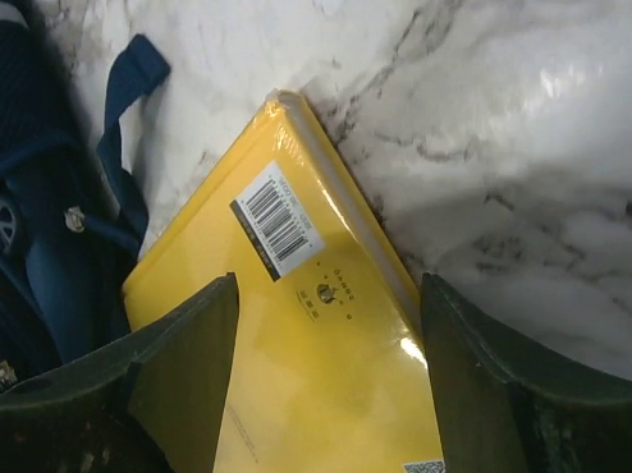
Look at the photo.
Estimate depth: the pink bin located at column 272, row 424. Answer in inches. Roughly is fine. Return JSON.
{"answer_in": null}

Locate the bag strap and estimate the distance from the camera (inches). Return JSON.
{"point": [114, 113], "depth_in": 9}

At which pixel can you see the barcoded book, and how far away, in inches? Return JSON.
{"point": [305, 421], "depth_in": 8}

